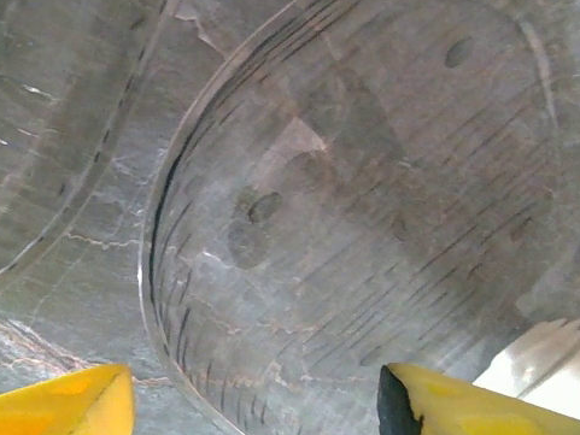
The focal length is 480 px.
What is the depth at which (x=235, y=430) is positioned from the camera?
14.0 centimetres

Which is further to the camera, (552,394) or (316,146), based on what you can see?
(552,394)

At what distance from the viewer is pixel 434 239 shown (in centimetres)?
14.4

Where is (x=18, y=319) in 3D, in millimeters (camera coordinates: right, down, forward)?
(-60, 23, 100)

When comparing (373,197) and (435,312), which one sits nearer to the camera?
(373,197)

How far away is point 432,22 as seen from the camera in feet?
0.383

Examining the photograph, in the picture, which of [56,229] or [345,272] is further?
[345,272]

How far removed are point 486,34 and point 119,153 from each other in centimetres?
9.6

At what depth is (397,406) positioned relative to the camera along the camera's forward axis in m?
0.085

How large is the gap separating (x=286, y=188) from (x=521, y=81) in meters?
0.074

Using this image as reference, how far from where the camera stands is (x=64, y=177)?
9.3 centimetres

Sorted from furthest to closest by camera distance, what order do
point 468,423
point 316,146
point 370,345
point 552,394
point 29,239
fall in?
1. point 552,394
2. point 370,345
3. point 316,146
4. point 29,239
5. point 468,423

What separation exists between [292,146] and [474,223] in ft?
0.225

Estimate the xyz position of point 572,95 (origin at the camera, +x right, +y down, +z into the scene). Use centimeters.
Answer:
(8.3, -3.6, 14.6)

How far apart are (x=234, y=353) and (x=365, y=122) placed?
7.0 centimetres

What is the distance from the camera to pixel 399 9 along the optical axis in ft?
0.367

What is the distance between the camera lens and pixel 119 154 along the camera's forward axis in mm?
96

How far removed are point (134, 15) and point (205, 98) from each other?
2.1 cm

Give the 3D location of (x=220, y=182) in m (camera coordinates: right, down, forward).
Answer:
(-0.016, -0.008, 0.108)

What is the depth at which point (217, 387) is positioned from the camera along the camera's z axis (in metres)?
0.131

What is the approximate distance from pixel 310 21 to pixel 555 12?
7.3 cm

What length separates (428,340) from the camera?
16.1 cm

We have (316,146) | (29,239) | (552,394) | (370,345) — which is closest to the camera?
(29,239)
